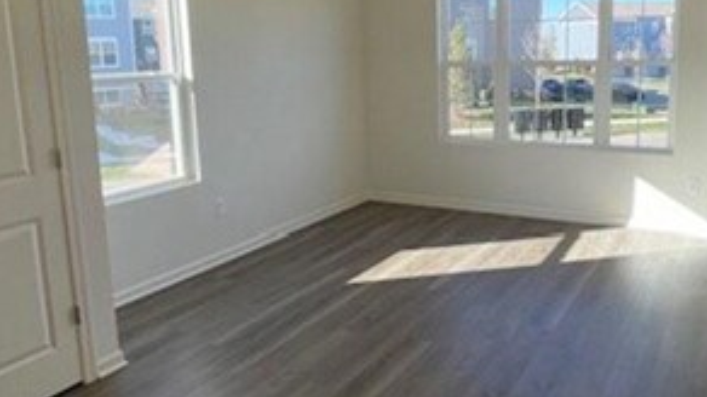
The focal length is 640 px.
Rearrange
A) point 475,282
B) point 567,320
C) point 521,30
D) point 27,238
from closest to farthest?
point 27,238 < point 567,320 < point 475,282 < point 521,30

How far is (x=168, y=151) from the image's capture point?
174 inches

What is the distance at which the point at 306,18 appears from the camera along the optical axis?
527 cm

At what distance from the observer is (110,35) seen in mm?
3961

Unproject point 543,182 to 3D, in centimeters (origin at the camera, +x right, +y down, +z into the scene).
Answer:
(166, -14, 539)

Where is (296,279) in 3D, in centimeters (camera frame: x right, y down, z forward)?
(-34, 52, 437)

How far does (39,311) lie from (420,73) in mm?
3740

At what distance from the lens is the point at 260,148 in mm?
5008

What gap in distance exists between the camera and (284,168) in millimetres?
5288

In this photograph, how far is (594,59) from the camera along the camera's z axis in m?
4.91

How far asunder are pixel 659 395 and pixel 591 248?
197 centimetres

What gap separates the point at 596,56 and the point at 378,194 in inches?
97.7

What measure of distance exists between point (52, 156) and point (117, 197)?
109cm

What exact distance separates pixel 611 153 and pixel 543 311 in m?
1.95

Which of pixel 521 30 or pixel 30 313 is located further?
pixel 521 30

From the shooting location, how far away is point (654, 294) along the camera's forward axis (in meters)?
3.75

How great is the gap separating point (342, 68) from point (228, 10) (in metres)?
1.47

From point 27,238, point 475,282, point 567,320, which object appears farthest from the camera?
point 475,282

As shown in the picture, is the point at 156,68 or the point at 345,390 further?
the point at 156,68

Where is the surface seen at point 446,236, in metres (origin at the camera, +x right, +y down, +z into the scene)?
(0.77, 0.29, 5.13)

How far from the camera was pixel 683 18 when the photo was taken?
439 cm

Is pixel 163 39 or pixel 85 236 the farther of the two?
pixel 163 39

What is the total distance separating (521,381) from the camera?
9.73ft
